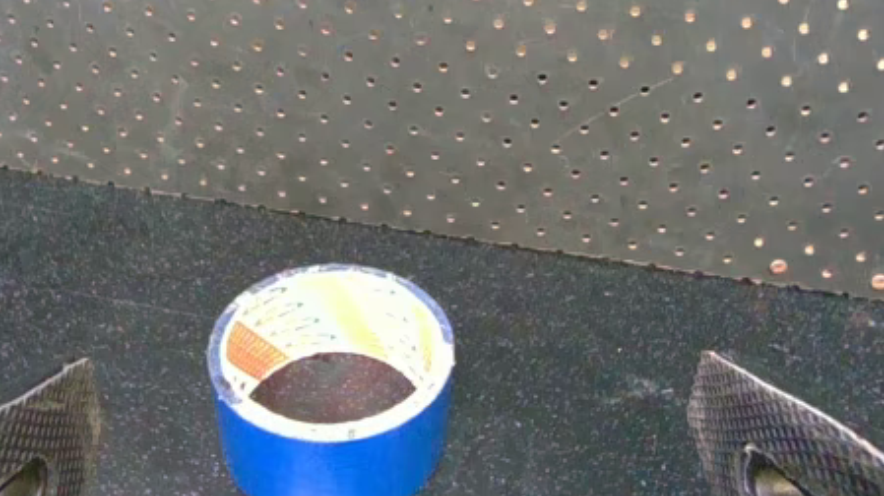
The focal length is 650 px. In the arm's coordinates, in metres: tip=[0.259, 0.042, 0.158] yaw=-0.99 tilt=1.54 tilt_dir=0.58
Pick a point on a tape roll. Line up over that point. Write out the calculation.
Tape roll: at (349, 467)
Going straight down, the gripper lands: below the image
Error right in the image: about -0.011 m
Error up in the image: about 0.068 m
Image right, in the arm's axes = (cos(yaw), sin(yaw)) = (cos(-0.99), sin(-0.99)) = (0.549, -0.836)
Image up, in the arm's axes = (-sin(yaw), cos(yaw)) = (0.836, 0.549)
Move = error right * image right + error up * image up = -0.011 * (0.549, -0.836) + 0.068 * (0.836, 0.549) = (0.051, 0.047) m
Goal = tip + move = (0.259, 0.042) + (0.051, 0.047) = (0.310, 0.089) m
Length of the move = sqrt(0.051^2 + 0.047^2) = 0.069 m
Lined up before the move (within 0.02 m)? 0.069 >= 0.02, so no
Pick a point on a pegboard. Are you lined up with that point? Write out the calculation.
Pegboard: at (632, 44)
Going straight down, the gripper lands: below the image
Error right in the image: about 0.112 m
Error up in the image: about 0.233 m
Image right, in the arm's axes = (cos(yaw), sin(yaw)) = (cos(-0.99), sin(-0.99)) = (0.549, -0.836)
Image up, in the arm's axes = (-sin(yaw), cos(yaw)) = (0.836, 0.549)
Move = error right * image right + error up * image up = 0.112 * (0.549, -0.836) + 0.233 * (0.836, 0.549) = (0.256, 0.034) m
Goal = tip + move = (0.259, 0.042) + (0.256, 0.034) = (0.515, 0.076) m
Length of the move = sqrt(0.256^2 + 0.034^2) = 0.258 m
Lined up (within 0.02 m)? 0.258 >= 0.02, so no
